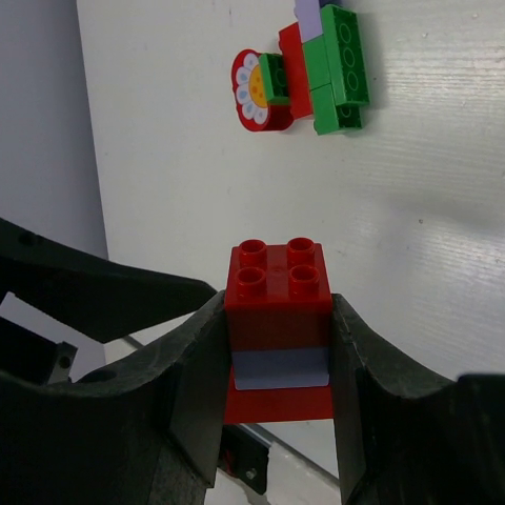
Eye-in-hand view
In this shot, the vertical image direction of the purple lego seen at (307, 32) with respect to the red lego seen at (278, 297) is up.
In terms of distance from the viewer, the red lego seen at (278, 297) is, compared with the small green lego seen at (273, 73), closer.
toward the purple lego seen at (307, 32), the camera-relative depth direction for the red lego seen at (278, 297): farther
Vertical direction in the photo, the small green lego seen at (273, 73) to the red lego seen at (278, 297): down.
